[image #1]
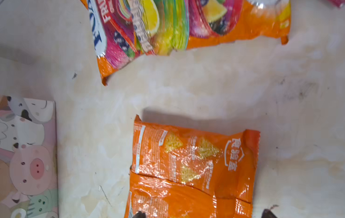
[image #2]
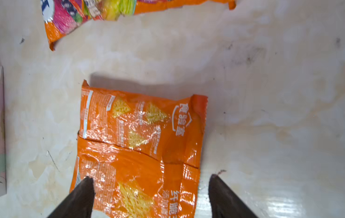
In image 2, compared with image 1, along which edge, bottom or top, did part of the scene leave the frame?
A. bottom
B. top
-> B
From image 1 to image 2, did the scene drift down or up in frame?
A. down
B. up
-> B
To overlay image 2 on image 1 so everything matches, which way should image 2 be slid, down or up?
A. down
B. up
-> A
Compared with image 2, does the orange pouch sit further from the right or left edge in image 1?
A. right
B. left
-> B
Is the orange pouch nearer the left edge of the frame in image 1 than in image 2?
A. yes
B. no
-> B
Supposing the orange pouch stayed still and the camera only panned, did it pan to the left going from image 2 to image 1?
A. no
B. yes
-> B
